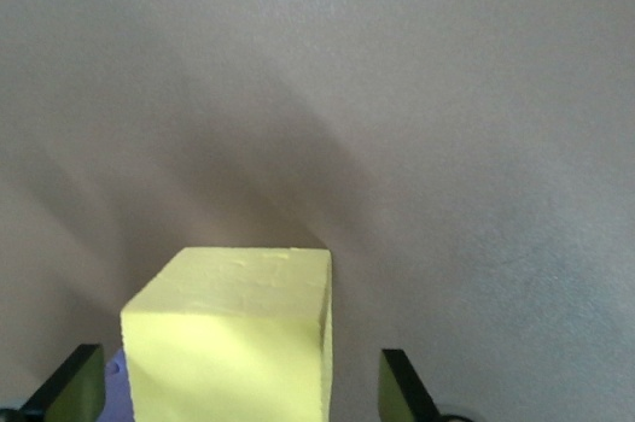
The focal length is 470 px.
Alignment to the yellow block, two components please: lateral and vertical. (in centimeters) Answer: left by 0.3, up by 2.3
